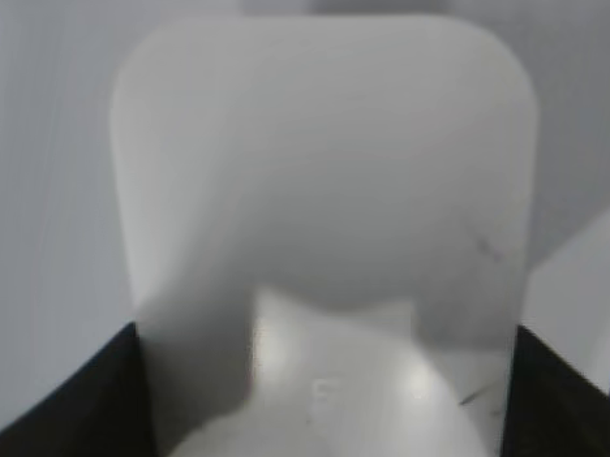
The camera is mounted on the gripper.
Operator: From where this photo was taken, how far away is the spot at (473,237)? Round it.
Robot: Roughly 10cm.
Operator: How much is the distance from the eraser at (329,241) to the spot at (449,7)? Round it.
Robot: Roughly 6cm.
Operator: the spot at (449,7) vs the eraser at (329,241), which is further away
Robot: The spot at (449,7).
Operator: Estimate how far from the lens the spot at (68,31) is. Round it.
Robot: Roughly 14cm.
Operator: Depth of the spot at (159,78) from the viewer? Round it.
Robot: Roughly 9cm.
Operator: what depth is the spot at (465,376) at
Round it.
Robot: Roughly 10cm.
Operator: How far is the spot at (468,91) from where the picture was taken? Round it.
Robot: Roughly 9cm.
